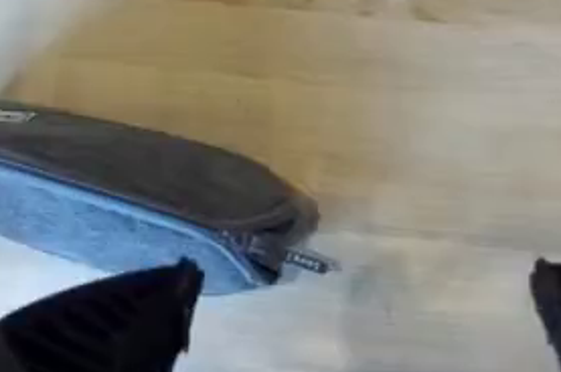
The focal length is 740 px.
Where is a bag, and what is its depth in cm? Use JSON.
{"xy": [122, 197], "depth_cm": 38.6}
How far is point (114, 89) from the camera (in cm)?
48.6
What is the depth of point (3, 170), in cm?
39.1
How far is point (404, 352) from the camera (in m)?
0.452
